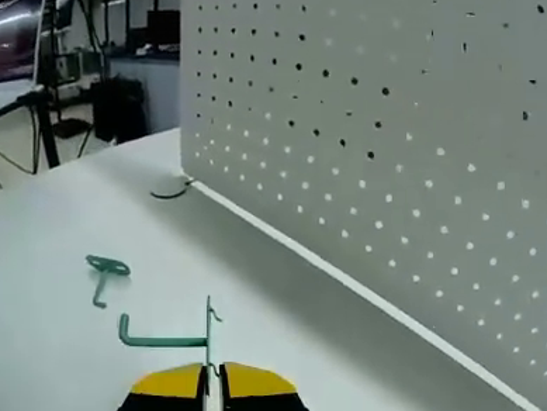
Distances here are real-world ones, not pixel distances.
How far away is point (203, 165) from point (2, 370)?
316 mm

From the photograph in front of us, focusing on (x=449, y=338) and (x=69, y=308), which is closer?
(x=69, y=308)

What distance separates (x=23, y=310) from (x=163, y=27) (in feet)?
9.307

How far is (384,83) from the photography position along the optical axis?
19.4 centimetres

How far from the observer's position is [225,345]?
0.205 meters

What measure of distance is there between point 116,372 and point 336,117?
25.6 centimetres

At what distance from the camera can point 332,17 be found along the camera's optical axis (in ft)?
0.637

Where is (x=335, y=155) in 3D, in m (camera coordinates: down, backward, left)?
(-0.042, -0.245, -0.053)

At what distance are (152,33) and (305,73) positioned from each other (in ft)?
8.861

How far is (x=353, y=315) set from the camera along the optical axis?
0.818 ft

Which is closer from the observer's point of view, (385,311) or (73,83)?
(385,311)

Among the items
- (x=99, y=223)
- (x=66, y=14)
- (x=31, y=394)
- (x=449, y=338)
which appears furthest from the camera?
(x=66, y=14)

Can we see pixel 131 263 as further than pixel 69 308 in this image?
Yes

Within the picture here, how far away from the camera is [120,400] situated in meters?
0.147

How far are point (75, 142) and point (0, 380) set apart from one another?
2.860m

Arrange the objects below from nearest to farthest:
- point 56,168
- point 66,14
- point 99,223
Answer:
point 99,223 < point 56,168 < point 66,14

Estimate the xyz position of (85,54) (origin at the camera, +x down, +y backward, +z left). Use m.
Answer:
(-2.628, -3.740, 2.953)

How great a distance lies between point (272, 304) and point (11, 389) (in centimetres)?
22.8

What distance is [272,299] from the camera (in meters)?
0.252

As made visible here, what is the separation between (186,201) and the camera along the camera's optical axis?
35.7cm

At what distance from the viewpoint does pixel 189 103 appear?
33.5 cm

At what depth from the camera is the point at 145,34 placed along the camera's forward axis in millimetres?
2189

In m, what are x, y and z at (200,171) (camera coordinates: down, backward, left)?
(-0.045, -0.370, 0.092)
